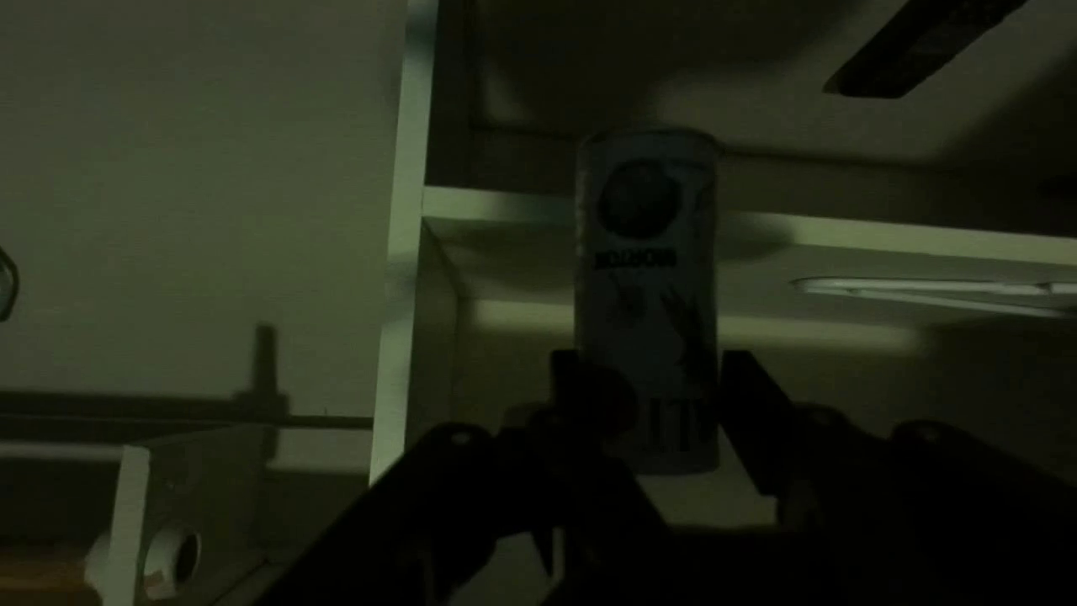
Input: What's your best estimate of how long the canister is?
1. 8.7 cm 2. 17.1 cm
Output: 1
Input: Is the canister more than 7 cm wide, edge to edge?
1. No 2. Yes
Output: 1
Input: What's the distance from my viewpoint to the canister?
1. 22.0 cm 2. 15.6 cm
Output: 2
